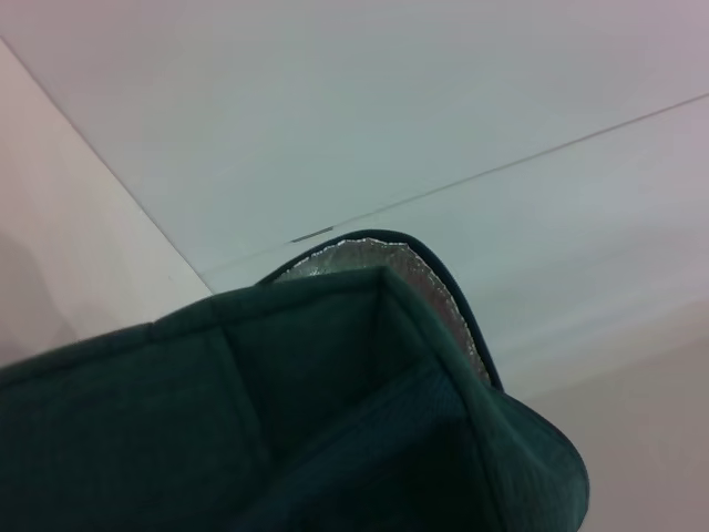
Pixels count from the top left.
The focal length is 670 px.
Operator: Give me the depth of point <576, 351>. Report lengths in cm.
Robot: 118.6 cm
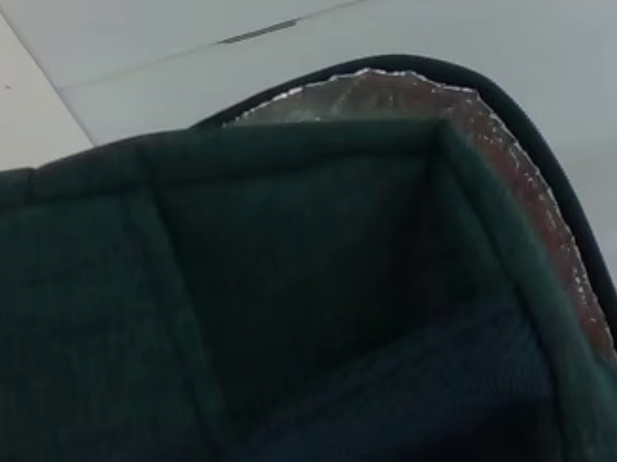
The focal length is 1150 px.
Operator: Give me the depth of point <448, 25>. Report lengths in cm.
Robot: 65.5 cm
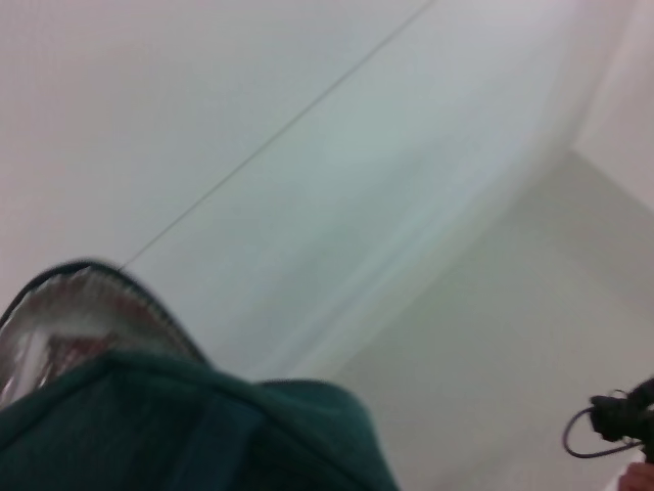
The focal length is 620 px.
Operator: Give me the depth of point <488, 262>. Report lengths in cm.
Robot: 136.1 cm
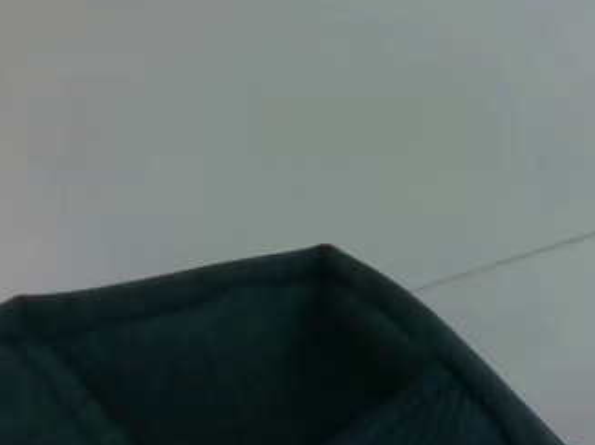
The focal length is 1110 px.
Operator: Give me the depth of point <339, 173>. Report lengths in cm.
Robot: 61.1 cm
